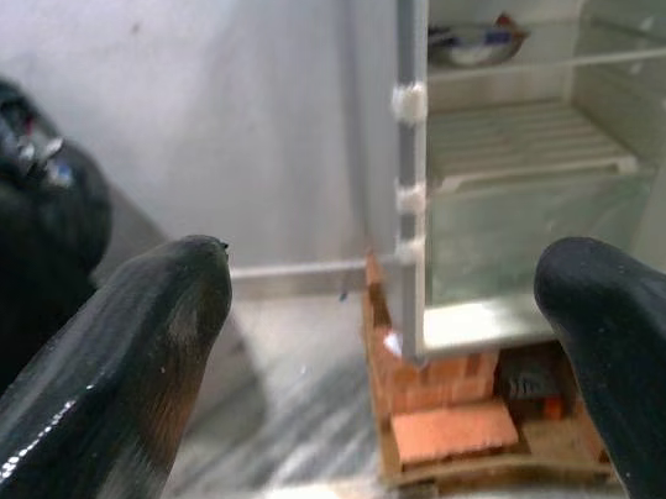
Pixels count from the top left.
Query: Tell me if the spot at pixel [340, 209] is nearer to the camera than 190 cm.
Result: Yes
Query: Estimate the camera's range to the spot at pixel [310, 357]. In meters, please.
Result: 1.059 m
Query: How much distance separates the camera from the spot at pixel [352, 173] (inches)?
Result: 40.7 in
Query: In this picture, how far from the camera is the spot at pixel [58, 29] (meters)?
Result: 0.870 m
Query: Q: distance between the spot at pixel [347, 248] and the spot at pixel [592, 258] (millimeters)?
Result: 1057 mm
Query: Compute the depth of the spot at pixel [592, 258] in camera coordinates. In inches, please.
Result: 3.4 in
